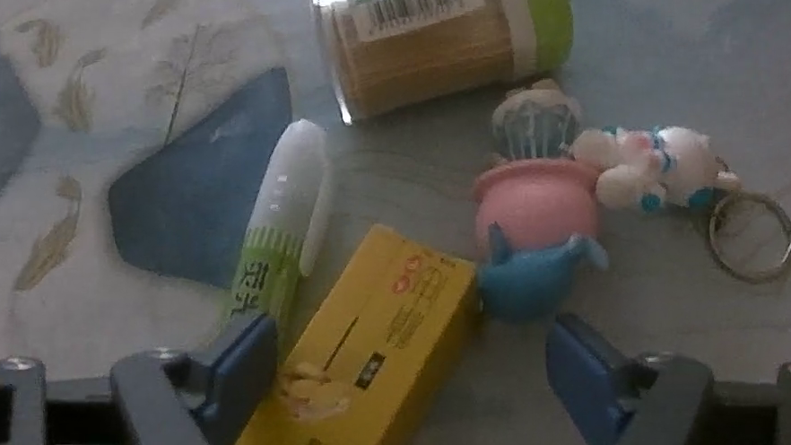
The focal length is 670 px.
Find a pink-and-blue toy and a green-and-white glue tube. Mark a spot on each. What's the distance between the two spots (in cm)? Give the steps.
Pink-and-blue toy: at (538, 226), depth ≈ 16.6 cm
Green-and-white glue tube: at (282, 236), depth ≈ 18.7 cm
Gap across the image ≈ 6.9 cm
Depth gap = 18.7 − 16.6 = 2.1 cm
Straight-line distance = √(gap across the image² + depth gap²) = √(6.9² + 2.1²) = 7.2 cm
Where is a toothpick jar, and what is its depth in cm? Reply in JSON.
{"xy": [438, 26], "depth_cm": 19.6}
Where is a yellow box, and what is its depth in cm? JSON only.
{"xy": [365, 367], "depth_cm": 14.8}
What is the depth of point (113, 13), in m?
0.286
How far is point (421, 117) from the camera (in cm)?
22.3
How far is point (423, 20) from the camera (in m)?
0.196
